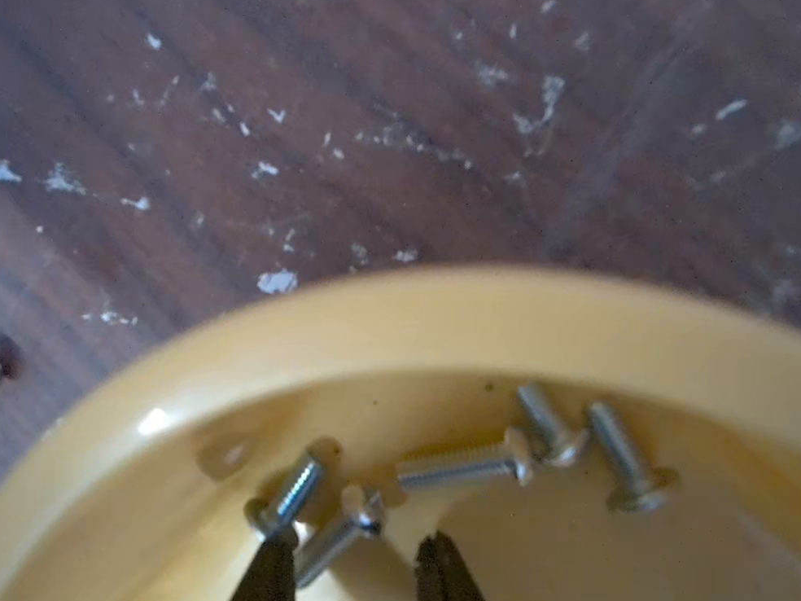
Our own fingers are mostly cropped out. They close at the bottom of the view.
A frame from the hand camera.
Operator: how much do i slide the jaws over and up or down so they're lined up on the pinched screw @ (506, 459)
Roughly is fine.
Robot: right 3 cm, up 2 cm
